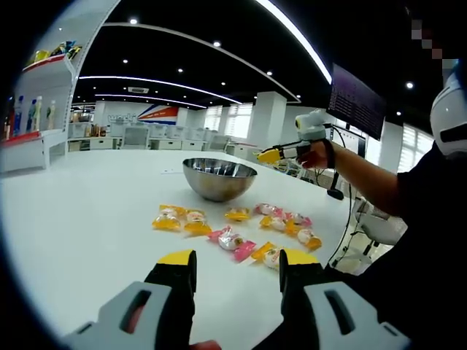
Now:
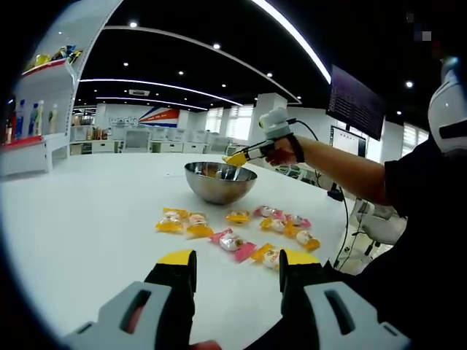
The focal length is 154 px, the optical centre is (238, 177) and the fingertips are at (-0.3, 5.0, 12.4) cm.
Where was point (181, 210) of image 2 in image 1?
[178, 207]
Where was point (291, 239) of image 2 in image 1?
[292, 238]
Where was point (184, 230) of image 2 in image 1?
[182, 227]
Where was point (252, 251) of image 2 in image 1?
[251, 250]
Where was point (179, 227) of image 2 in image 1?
[176, 224]
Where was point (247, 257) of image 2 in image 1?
[247, 256]
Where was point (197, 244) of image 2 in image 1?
[195, 243]
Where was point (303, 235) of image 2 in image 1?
[304, 233]
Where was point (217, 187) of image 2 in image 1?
[215, 184]
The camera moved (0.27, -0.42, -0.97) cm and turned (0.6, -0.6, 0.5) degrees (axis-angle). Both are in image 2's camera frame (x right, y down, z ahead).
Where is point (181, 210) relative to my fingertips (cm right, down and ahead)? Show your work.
Match in image 1: (178, 207)
Lens distortion: small
With the camera's turn undone = (178, 207) rotated by (-0.6, 0.6, -0.5) degrees = (180, 209)
Disparity in x = 180 − 181 = -1 px, too small to triangulate
Depth ≈ 31.1 cm
Right of the camera ≈ -12.3 cm
Down from the camera ≈ 7.1 cm
From the fingertips = (right, down, depth) − fingertips = (-12.3, 7.1, 31.1) − (-0.3, 5.0, 12.4) = (-12.0, 2.1, 18.7) cm
Between the fingers? no
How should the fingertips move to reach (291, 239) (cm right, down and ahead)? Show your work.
Match in image 1: (292, 238)
Lens distortion: small
With the camera's turn undone = (292, 238) rotated by (-0.6, 0.6, -0.5) degrees = (295, 240)
Disparity in x = 295 − 291 = 4 px, too small to triangulate
Depth ≈ 29.2 cm
Right of the camera ≈ 11.2 cm
Down from the camera ≈ 13.0 cm
From the fingertips = (right, down, depth) − fingertips = (11.2, 13.0, 29.2) − (-0.3, 5.0, 12.4) = (11.5, 8.0, 16.8) cm
Between the fingers? no
